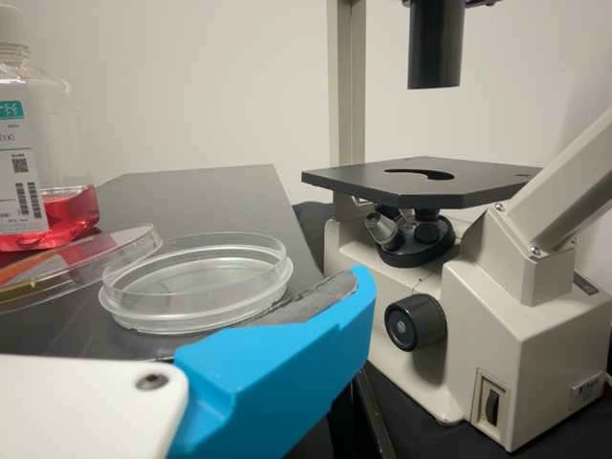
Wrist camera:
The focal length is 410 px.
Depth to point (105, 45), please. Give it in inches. 34.3 in
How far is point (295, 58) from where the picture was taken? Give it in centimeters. 84.6 cm
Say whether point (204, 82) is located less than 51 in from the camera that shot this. Yes
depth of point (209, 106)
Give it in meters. 0.894 m
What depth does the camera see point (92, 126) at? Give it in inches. 36.8 in
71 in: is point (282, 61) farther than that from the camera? No
